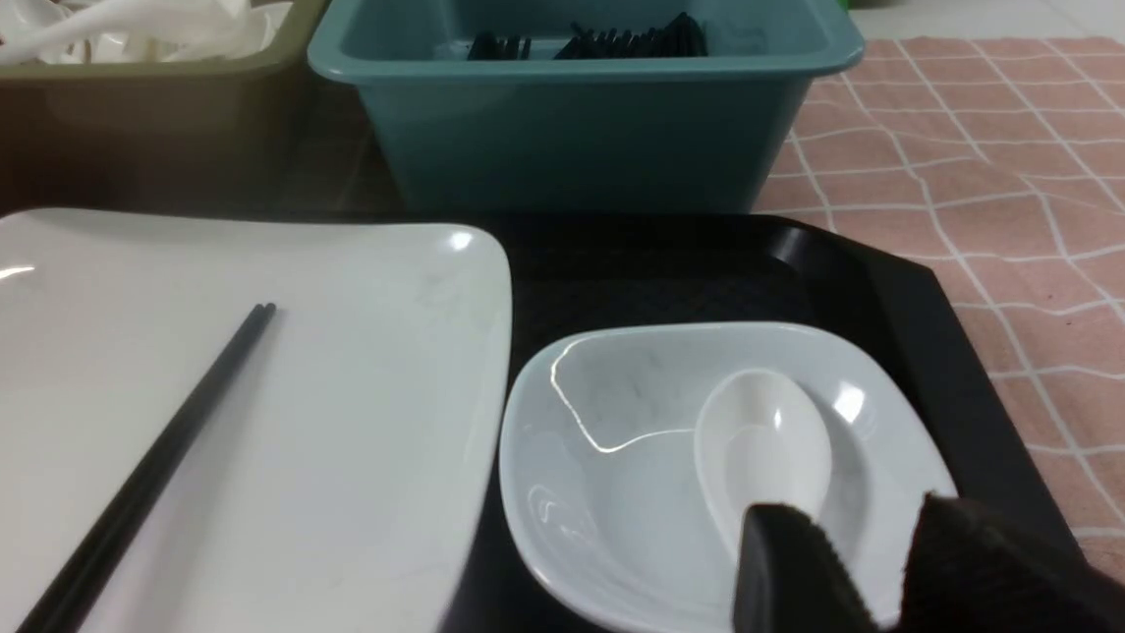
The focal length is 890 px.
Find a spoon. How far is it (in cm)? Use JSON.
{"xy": [761, 442], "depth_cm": 29.6}
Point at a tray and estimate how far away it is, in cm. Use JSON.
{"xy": [673, 269], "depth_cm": 39.9}
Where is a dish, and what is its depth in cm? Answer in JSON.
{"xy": [615, 435], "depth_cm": 31.1}
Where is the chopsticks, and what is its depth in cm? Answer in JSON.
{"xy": [151, 476], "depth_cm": 30.8}
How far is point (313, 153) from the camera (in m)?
0.505
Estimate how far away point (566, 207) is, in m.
0.426
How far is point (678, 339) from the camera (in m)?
0.308
